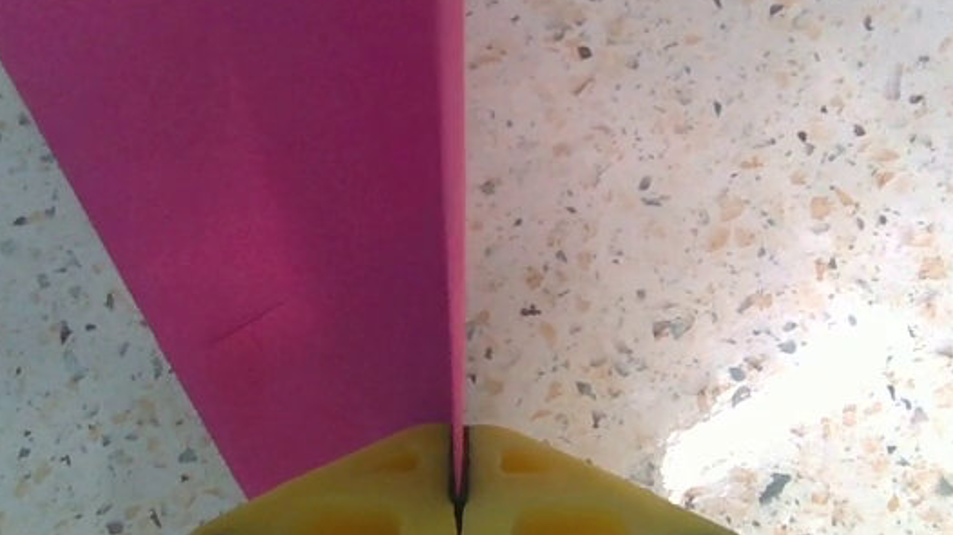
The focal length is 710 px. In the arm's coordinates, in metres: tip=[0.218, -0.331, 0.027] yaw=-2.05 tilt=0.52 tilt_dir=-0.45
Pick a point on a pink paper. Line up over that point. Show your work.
Pink paper: pixel (234, 98)
Going straight down, the gripper lands at: (462, 436)
Offset right in the picture ≈ -0.036 m
Offset up in the picture ≈ 0.052 m
Picture right, in the arm's axes = (cos(yaw), sin(yaw)) = (cos(-2.05), sin(-2.05)) = (-0.461, -0.887)
Picture up, in the arm's axes = (-sin(yaw), cos(yaw)) = (0.887, -0.461)
Move = offset right × picture right + offset up × picture up = -0.036 × (-0.461, -0.887) + 0.052 × (0.887, -0.461) = (0.063, 0.008) m
Target = tip + move = (0.218, -0.331) + (0.063, 0.008) = (0.281, -0.323) m
Distance to move = √(0.063² + 0.008²) = 0.064 m
Lined up already (within 0.02 m)? 0.064 ≥ 0.02, so no
